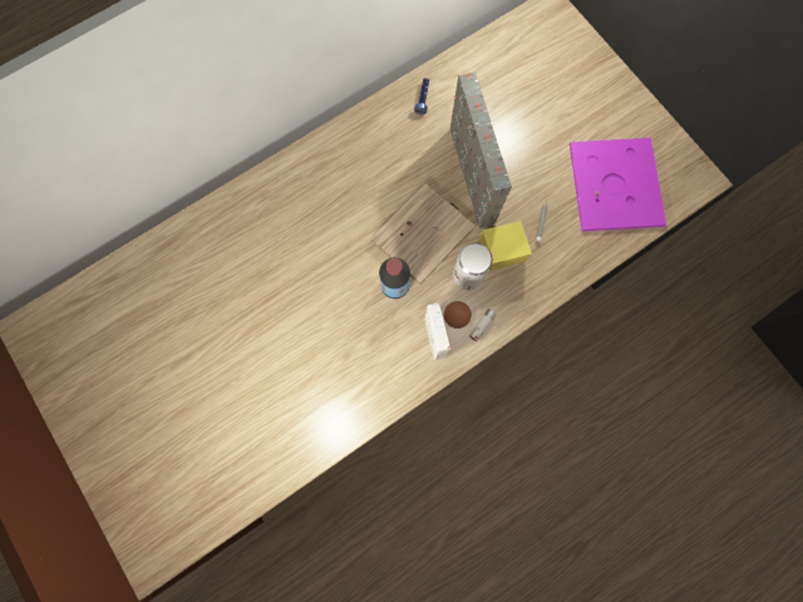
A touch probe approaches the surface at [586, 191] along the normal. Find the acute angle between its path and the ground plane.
Approximately 90 deg
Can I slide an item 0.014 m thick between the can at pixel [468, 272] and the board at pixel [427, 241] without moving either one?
Yes
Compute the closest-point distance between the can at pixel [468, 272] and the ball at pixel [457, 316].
Approximately 0.034 m
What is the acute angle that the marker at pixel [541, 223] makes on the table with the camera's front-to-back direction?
Approximately 14 deg
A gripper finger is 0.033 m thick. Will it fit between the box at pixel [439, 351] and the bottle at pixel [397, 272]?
Yes
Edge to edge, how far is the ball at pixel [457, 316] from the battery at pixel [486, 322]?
Approximately 0.018 m
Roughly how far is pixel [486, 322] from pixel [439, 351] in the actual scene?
Approximately 0.171 m
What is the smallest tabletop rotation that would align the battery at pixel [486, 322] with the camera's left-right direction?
Approximately 54 deg
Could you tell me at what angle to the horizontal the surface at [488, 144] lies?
Approximately 1 deg
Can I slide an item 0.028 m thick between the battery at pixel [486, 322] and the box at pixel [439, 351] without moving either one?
Yes
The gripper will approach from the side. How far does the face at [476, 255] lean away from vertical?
Approximately 90 deg
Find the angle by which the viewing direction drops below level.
Approximately 77 deg
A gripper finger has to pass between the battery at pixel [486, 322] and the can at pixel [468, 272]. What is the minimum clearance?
Approximately 0.051 m
